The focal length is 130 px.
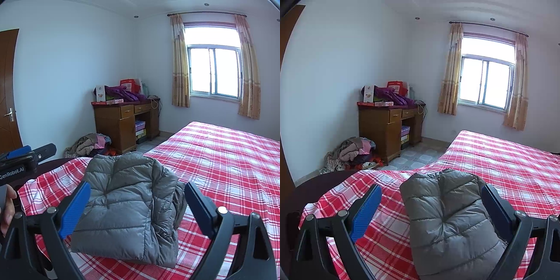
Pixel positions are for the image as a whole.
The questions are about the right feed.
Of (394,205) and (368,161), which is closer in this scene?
(394,205)

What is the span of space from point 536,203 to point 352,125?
2.086 m

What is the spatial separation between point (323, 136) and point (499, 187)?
1.776 meters

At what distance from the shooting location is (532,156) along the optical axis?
3.066 feet

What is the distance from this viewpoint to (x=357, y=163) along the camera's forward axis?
4.837 ft

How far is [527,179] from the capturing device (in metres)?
0.564

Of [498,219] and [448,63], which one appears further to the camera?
[448,63]

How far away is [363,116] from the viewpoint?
177.3cm

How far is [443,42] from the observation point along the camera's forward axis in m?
2.104

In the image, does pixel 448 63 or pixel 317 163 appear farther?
pixel 448 63

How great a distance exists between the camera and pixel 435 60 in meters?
2.269

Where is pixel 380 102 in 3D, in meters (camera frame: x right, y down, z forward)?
(-0.487, -0.459, 1.533)

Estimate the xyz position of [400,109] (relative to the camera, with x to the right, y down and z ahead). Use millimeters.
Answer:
(-269, -418, 1792)

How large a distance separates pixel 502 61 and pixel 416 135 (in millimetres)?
2208

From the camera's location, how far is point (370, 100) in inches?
67.33

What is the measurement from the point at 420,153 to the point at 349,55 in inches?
73.90

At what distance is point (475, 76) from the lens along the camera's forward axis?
2.116m
